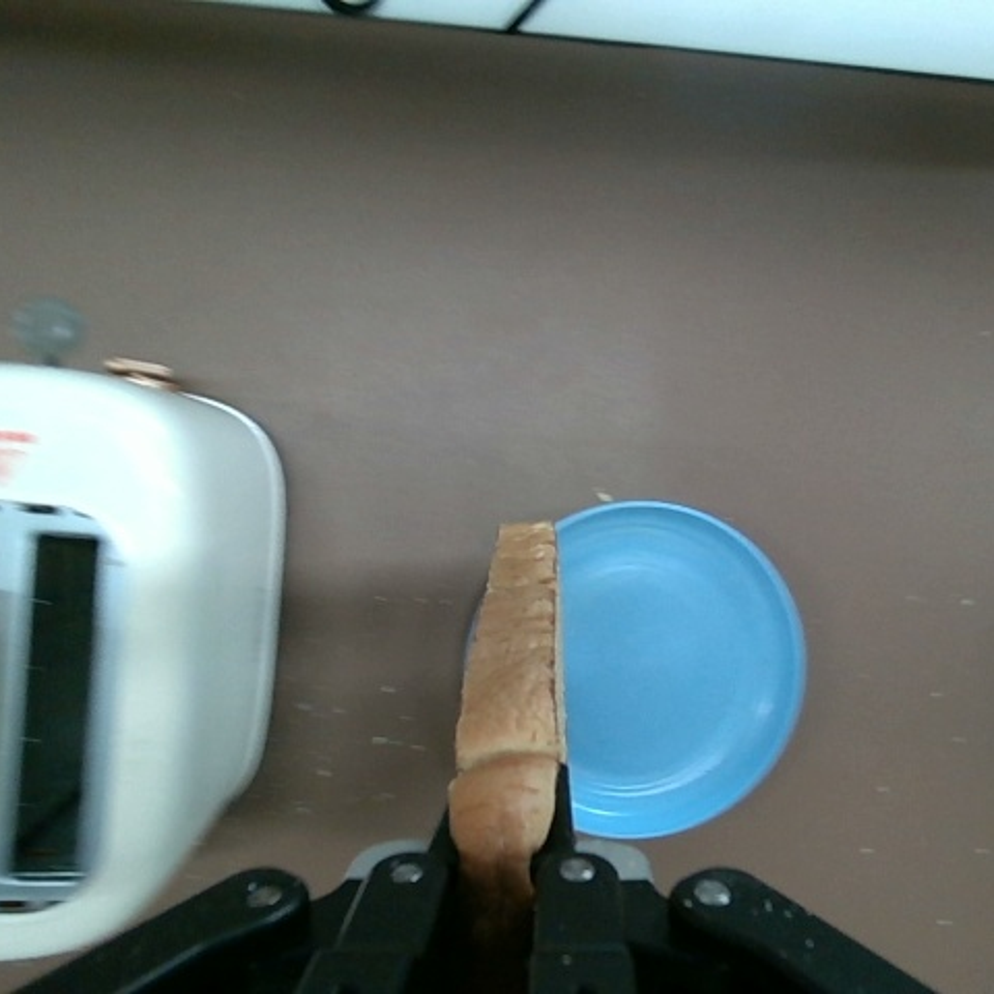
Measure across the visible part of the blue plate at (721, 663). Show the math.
Physical size ≈ 19.2 cm
Edge pixels: (679, 505), (684, 828)
Apparent size = √((684 − 679)² + (828 − 505)²) = 323 px
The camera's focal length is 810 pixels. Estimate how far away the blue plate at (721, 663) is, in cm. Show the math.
Distance from the camera = focal length × physical size ÷ apparent size = 810 × 19.2 ÷ 323 = 48.1 cm
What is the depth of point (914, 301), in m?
0.507
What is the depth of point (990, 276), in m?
0.514
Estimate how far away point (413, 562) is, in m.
0.467
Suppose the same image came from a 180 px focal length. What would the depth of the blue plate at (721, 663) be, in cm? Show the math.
Distance from the camera = focal length × physical size ÷ apparent size = 180 × 19.2 ÷ 323 = 10.7 cm
